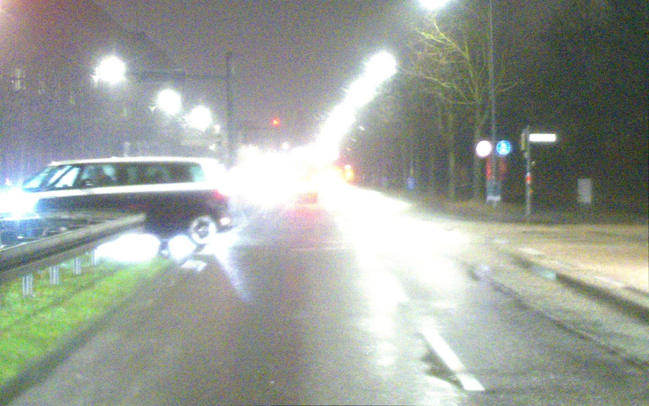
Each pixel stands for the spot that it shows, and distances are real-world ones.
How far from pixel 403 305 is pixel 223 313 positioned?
2296mm

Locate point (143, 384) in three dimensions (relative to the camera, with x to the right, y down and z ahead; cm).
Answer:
(-133, 137, 862)

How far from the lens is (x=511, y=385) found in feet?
29.2

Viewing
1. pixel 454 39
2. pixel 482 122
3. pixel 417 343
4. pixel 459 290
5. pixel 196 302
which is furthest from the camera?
pixel 454 39

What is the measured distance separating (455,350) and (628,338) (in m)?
1.85

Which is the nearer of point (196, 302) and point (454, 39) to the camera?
point (196, 302)

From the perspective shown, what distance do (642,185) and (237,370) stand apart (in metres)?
51.4

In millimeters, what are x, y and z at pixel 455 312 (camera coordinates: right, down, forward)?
(1524, 1295, 13259)

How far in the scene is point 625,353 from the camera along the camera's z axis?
10.3 metres

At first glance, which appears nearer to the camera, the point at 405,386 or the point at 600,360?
the point at 405,386

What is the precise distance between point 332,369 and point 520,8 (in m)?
49.1

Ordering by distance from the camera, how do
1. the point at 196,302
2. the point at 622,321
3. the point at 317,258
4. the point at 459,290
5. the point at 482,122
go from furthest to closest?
the point at 482,122, the point at 317,258, the point at 459,290, the point at 196,302, the point at 622,321

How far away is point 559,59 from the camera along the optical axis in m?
54.8

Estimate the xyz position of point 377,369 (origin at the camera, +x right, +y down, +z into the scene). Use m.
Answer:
(0.45, 1.38, 9.47)

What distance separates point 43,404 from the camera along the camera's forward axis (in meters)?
7.88

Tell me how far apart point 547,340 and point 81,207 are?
13.6m

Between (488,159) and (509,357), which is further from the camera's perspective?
(488,159)

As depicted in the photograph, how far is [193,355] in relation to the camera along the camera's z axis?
398 inches

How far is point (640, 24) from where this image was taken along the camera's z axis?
69.1 m

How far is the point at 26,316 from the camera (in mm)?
10790

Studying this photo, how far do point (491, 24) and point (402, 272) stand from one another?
42521 mm

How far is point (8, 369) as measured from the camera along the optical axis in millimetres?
8186

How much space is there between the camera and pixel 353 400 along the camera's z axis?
8112 mm
